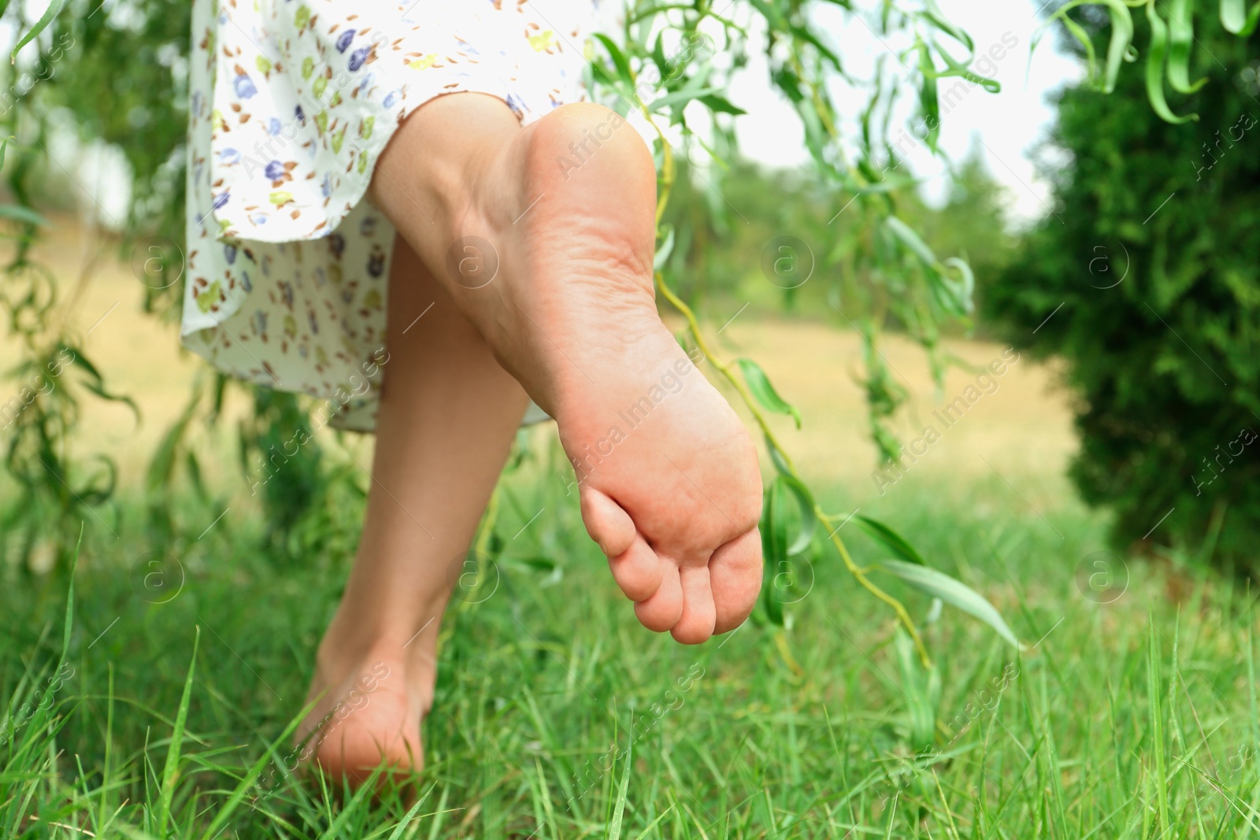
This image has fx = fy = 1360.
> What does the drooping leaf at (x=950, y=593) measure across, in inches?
About 0.5 inches, judging by the image.
